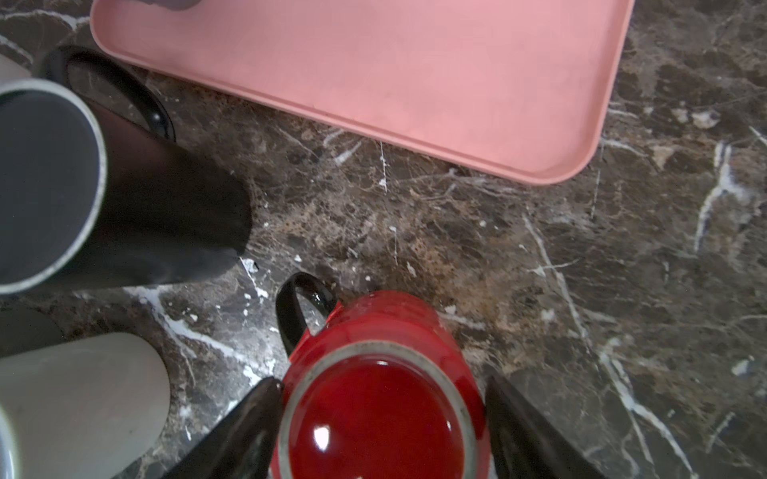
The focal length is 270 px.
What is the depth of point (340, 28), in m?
0.201
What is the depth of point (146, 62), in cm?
20.5
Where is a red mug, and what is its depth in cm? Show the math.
Pixel: (384, 413)
Opposite edges: (285, 375), (472, 375)
Size in pixels = 472 - 285 = 187 px
True size ≈ 6.8 cm
Depth = focal length * true size / size in pixels = 270 * 6.8 / 187 = 9.8 cm
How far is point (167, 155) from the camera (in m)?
0.132
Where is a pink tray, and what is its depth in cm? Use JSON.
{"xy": [475, 82], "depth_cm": 18.9}
